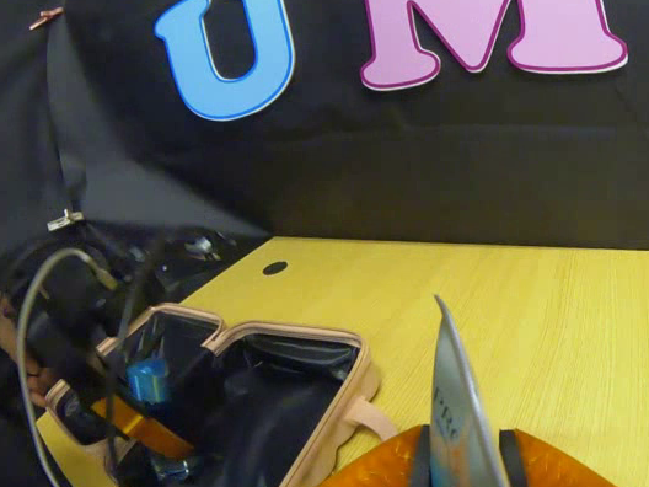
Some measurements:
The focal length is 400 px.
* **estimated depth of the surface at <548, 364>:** 35.9 centimetres
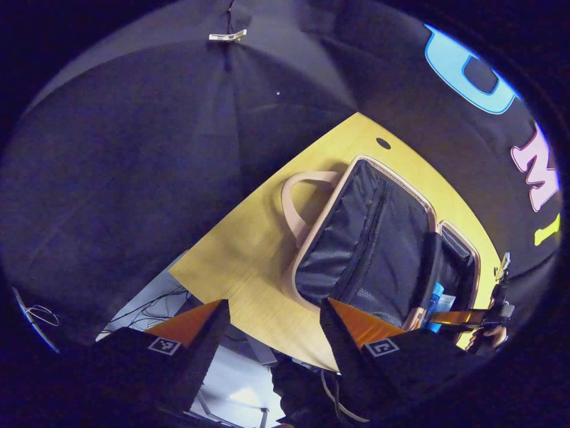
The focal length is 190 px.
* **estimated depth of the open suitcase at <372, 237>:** 28.6 centimetres
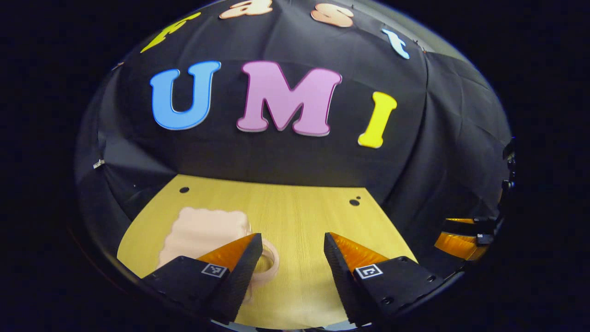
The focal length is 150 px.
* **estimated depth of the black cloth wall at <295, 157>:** 61.6 centimetres
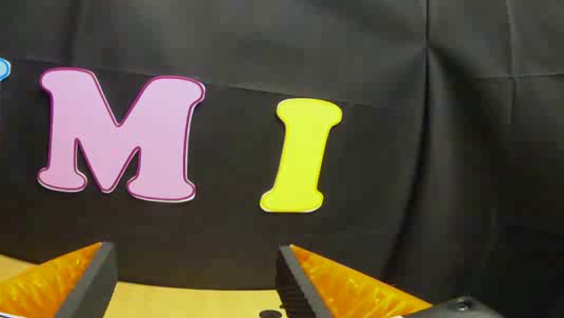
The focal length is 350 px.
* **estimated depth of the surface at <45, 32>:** 54.5 centimetres
